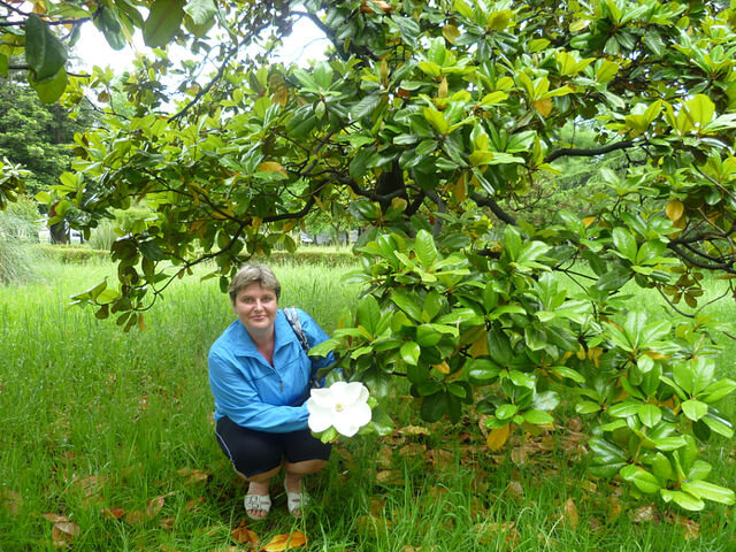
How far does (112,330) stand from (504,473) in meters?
3.08

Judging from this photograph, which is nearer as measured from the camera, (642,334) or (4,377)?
(642,334)

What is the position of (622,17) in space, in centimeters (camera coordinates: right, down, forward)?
(94, -95, 167)

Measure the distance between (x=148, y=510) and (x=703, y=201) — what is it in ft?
7.85

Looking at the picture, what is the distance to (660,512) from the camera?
6.52 ft

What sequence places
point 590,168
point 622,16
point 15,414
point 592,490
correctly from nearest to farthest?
point 622,16 → point 592,490 → point 15,414 → point 590,168

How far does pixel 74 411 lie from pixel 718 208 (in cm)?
320

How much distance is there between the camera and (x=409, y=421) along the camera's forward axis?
263 cm

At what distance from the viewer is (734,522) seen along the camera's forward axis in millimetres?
1766

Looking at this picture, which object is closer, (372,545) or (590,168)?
(372,545)

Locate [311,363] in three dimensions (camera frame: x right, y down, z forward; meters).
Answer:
(-0.27, 0.41, 2.12)

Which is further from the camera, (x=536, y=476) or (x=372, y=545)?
(x=536, y=476)

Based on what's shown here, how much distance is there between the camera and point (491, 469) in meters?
2.28

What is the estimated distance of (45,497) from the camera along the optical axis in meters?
1.94

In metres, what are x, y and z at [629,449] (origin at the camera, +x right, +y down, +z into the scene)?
(0.68, 0.45, 1.18)

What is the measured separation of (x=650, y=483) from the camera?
3.58 feet

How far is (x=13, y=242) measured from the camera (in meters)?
6.14

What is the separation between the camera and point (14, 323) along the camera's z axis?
3584 millimetres

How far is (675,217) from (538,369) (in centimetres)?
66

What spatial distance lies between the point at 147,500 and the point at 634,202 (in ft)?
7.53

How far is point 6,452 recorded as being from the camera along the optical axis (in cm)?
214

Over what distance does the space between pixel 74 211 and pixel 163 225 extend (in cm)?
35

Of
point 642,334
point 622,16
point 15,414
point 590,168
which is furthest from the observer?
point 590,168
